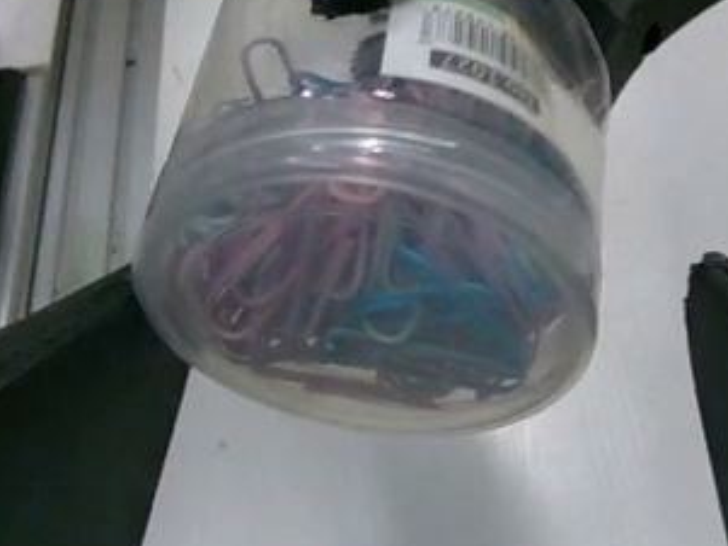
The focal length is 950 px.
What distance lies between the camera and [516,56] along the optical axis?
118mm

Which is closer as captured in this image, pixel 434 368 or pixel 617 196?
pixel 434 368

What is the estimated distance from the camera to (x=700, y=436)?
1.531 feet

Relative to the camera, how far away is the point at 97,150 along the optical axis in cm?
59.6

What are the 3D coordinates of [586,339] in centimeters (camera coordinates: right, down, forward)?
(2.8, 0.8, 11.8)

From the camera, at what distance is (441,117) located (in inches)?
4.18

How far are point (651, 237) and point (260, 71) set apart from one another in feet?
1.443

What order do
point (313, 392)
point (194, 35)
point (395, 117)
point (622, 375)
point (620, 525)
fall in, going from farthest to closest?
point (194, 35) → point (622, 375) → point (620, 525) → point (313, 392) → point (395, 117)

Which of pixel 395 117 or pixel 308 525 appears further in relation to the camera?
pixel 308 525

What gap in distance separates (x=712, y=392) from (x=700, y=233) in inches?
16.16

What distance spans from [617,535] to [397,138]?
39.0cm

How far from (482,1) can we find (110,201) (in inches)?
18.96

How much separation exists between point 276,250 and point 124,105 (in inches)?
20.84

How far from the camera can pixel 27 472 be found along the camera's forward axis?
0.104 meters

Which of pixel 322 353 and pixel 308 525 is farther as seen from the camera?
pixel 308 525

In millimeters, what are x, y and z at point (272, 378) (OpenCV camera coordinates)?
(-11, 13, 127)

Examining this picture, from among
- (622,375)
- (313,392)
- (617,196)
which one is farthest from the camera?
(617,196)

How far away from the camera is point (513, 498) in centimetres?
46.4

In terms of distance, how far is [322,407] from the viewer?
0.131 metres

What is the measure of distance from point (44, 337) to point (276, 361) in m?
0.028

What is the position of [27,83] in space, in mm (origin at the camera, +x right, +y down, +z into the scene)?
(-211, -121, 615)

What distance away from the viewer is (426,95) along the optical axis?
10.8cm

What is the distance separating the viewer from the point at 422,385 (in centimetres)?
12.3
